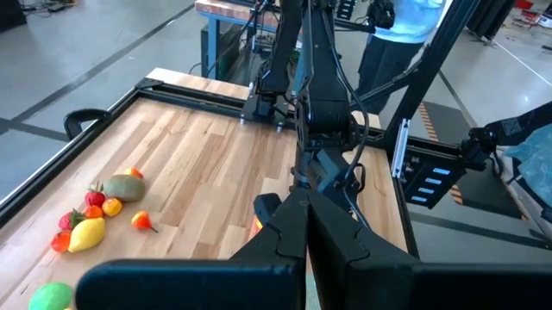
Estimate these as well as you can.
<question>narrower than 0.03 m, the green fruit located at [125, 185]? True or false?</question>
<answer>False</answer>
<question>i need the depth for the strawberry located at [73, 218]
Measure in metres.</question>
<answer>About 0.464 m</answer>
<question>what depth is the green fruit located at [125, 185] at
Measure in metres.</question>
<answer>About 0.517 m</answer>
